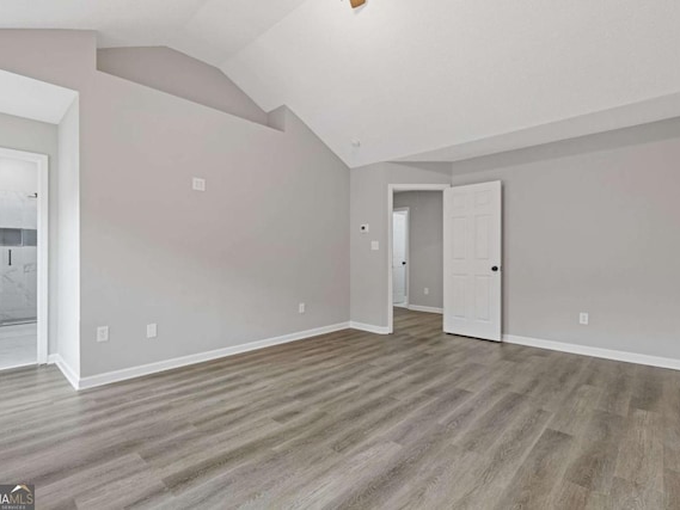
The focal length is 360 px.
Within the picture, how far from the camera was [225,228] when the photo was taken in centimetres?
392

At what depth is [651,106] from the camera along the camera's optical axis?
309cm

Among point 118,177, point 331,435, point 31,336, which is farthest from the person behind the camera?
point 31,336

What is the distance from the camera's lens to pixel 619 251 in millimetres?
3750

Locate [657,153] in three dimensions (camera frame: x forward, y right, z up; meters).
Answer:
(3.53, 3.13, 1.00)

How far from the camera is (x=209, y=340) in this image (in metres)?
3.79

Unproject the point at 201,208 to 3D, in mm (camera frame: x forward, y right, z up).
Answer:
(3712, -1429, 481)

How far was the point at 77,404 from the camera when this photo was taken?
8.78ft

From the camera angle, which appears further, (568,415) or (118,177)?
(118,177)

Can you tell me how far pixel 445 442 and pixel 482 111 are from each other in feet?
10.0

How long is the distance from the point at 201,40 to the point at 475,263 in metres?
4.09

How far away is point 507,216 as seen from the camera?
4535mm

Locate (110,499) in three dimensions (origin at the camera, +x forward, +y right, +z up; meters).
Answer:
(1.64, -1.04, -1.11)

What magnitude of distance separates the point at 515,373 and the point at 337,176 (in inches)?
133

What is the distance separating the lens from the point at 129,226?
3.23 meters

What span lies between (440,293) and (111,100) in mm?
5808

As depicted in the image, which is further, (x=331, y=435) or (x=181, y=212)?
(x=181, y=212)

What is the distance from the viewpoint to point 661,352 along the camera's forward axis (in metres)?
3.54

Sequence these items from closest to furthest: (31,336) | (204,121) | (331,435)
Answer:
1. (331,435)
2. (204,121)
3. (31,336)

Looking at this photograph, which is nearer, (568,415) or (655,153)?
(568,415)

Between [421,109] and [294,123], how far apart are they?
1.68 meters

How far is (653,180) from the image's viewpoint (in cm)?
356

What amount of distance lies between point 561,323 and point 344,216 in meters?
3.06
